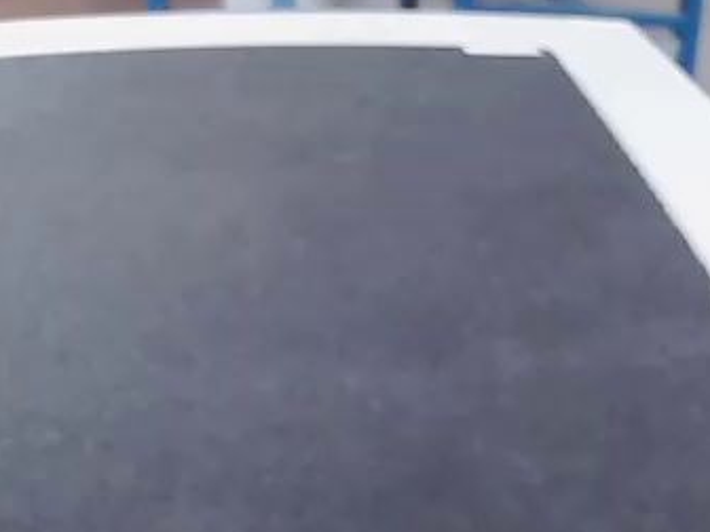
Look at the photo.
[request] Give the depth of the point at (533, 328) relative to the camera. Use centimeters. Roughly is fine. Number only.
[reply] 54
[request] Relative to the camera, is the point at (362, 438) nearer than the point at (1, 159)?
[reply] yes
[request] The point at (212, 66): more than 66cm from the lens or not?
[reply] yes
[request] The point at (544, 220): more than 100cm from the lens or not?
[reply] no
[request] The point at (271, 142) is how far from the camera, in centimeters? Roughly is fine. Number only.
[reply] 76
